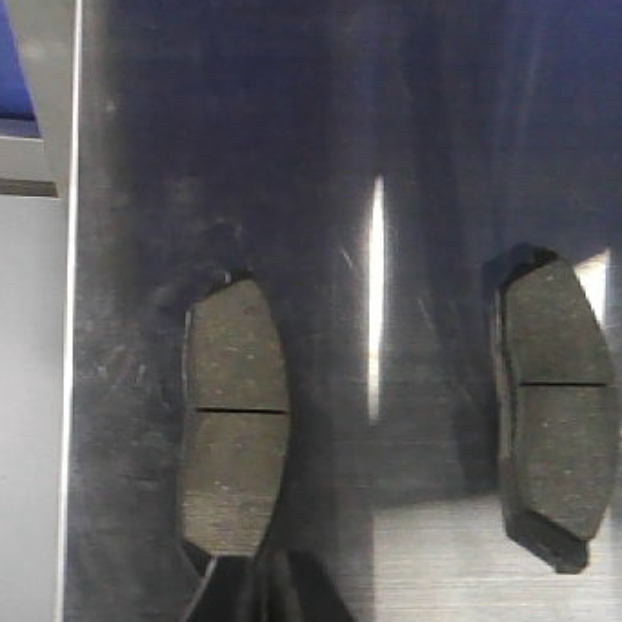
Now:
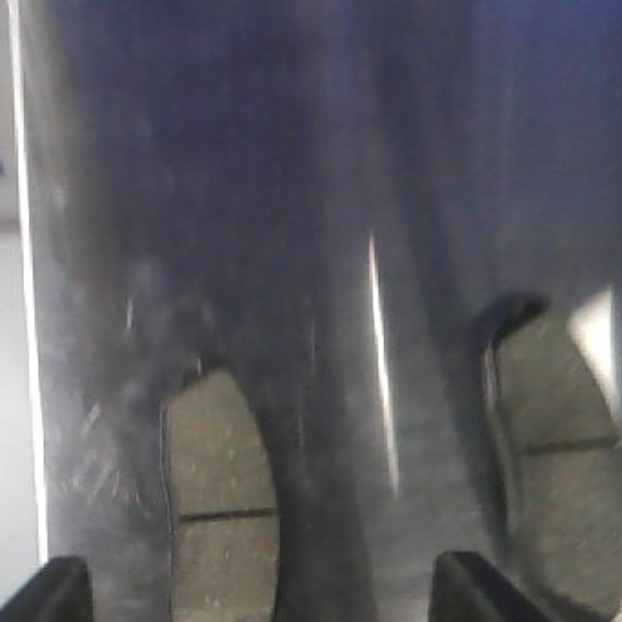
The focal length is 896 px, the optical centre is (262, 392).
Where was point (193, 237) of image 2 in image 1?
[233, 161]
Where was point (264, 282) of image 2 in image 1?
[295, 209]
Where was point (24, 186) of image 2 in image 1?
[76, 93]
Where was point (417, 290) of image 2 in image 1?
[436, 231]
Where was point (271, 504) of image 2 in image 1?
[284, 406]
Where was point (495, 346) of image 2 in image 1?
[503, 290]
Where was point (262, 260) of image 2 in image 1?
[295, 189]
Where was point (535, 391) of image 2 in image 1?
[537, 333]
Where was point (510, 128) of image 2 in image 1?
[536, 96]
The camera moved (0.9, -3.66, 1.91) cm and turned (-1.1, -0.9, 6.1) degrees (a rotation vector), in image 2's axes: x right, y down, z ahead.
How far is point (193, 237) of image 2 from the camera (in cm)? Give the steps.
In image 1: (233, 161)
Lens distortion: small
Corrected for the turn = (233, 161) rotated by (1.1, 0.9, -6.1) degrees = (222, 146)
Parallax in y = 146 - 237 = -91 px
Pixels from centre = 146 - 392 = -246 px
Depth = (focal length * move down - pixels from centre * move ahead) / parallax = (896 * (-3.66) - (-246) * 1.91) / (-91) = (-3279.36 - (-469.86)) / (-91) = -2809.5 / (-91) = 30.9 cm
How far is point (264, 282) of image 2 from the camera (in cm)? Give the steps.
In image 1: (295, 209)
Lens distortion: small
Corrected for the turn = (295, 209) rotated by (1.1, 0.9, -6.1) degrees = (289, 188)
Parallax in y = 188 - 282 = -94 px
Pixels from centre = 188 - 392 = -204 px
Depth = (focal length * move down - pixels from centre * move ahead) / parallax = (896 * (-3.66) - (-204) * 1.91) / (-94) = (-3279.36 - (-389.64)) / (-94) = -2889.72 / (-94) = 30.7 cm
